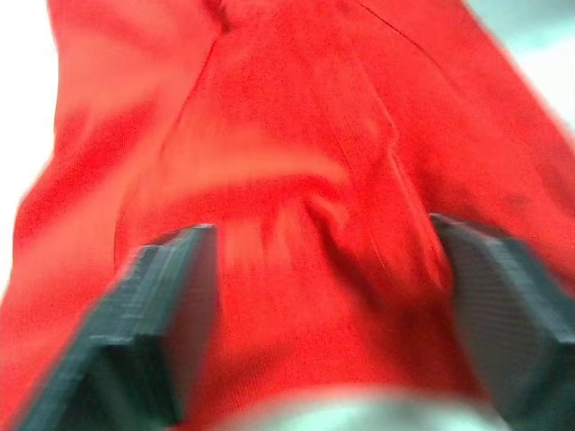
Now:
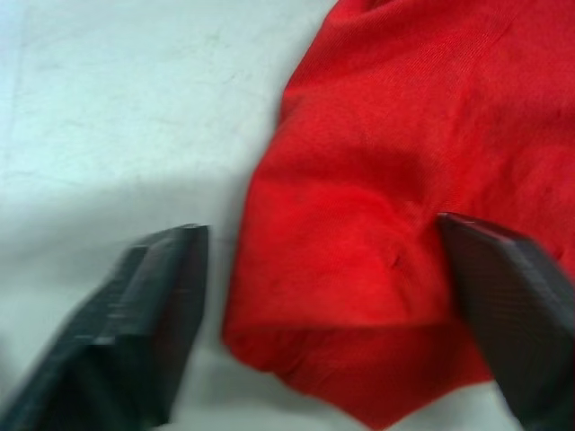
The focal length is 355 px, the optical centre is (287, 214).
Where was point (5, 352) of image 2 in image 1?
out of view
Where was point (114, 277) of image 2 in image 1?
on the gripper
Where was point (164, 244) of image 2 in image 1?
on the gripper
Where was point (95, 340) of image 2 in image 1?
on the gripper
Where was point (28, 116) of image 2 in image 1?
out of view
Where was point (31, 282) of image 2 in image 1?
out of view
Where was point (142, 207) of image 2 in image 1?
out of view
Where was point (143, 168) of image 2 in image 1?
out of view
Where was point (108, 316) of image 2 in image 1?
on the gripper
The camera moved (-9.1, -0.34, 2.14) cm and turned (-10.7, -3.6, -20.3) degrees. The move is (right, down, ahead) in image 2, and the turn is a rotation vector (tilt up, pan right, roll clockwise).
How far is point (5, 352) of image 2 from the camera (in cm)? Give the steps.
Match in image 1: out of view, so can't triangulate
Depth by eye ≈ 9.5 cm
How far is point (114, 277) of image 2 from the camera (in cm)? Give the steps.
Match in image 1: it moves with the camera, so can't triangulate
Depth by eye ≈ 6.5 cm
